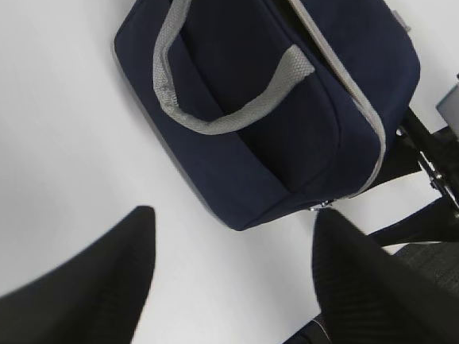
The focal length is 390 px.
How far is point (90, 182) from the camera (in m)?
0.387
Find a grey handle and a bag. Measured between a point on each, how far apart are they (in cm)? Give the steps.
Grey handle: pixel (293, 67), depth ≈ 23.5 cm
Bag: pixel (274, 79), depth ≈ 24.9 cm
Offset across the image ≈ 1.1 cm
Depth offset = 24.9 - 23.5 = 1.4 cm
Straight-line distance = √(offset across the image² + depth offset²) = √(1.1² + 1.4²) = 1.8 cm
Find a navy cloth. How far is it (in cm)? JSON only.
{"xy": [309, 154], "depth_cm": 26.8}
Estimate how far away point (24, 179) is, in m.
0.374
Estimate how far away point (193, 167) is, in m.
0.383
